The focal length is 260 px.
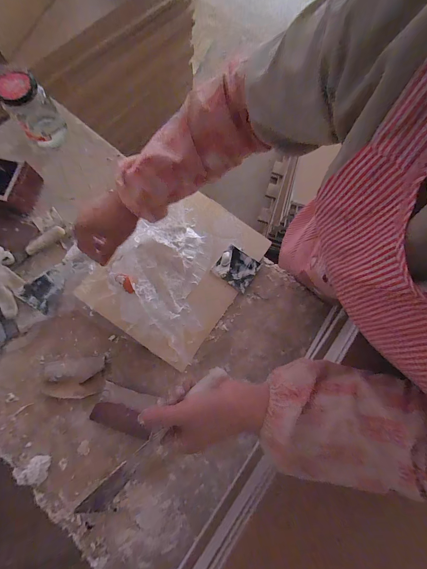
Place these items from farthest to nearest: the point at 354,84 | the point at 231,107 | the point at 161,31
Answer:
the point at 161,31 → the point at 231,107 → the point at 354,84

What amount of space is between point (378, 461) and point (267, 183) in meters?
1.240

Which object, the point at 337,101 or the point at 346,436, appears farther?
the point at 346,436

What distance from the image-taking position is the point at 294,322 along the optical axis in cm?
54.3

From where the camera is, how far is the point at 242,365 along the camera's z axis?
0.525m

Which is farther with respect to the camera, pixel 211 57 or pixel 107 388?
pixel 211 57

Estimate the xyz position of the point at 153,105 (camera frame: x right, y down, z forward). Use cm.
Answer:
(-24.3, -72.7, 106.4)

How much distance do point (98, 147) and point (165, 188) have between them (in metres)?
0.479

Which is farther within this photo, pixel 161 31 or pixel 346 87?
pixel 161 31

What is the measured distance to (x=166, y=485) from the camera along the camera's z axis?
47.9cm

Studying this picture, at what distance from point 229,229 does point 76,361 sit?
0.418 metres

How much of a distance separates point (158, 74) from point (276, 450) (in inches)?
48.22

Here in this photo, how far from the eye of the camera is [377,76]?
186 millimetres

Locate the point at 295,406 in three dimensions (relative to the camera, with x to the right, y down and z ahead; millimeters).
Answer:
(89, 133, 287)

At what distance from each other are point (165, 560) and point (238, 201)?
1.263 meters

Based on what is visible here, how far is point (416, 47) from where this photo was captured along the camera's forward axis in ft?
0.535

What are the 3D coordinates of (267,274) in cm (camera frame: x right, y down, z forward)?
(11.9, -2.2, 57.2)

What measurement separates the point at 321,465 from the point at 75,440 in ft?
1.441

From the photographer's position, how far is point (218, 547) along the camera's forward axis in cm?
35.7

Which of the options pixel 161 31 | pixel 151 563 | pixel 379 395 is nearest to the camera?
pixel 379 395

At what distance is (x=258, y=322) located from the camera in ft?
1.789

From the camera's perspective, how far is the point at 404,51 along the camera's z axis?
16.7 cm

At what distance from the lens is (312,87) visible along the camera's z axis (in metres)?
0.245
